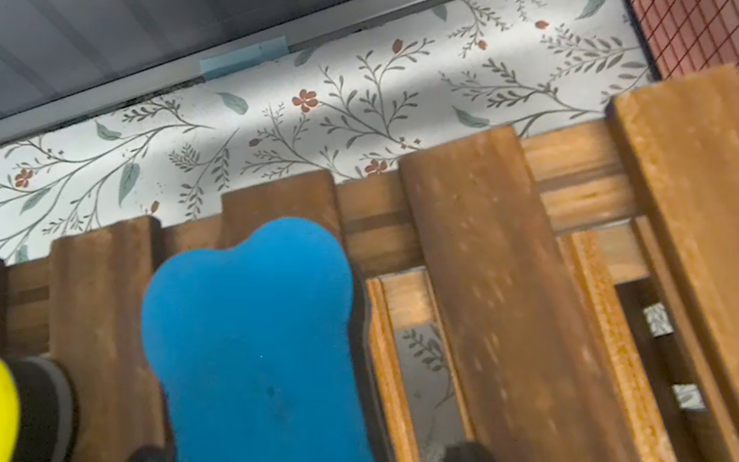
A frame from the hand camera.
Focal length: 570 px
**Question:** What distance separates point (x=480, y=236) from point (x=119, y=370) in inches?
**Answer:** 3.0

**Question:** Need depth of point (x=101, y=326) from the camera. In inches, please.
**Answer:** 4.7

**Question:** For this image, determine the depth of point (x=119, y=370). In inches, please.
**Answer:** 4.6

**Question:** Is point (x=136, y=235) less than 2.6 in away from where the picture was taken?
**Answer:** Nope

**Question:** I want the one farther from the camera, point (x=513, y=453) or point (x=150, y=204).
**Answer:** point (x=150, y=204)

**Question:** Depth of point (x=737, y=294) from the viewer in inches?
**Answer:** 4.3

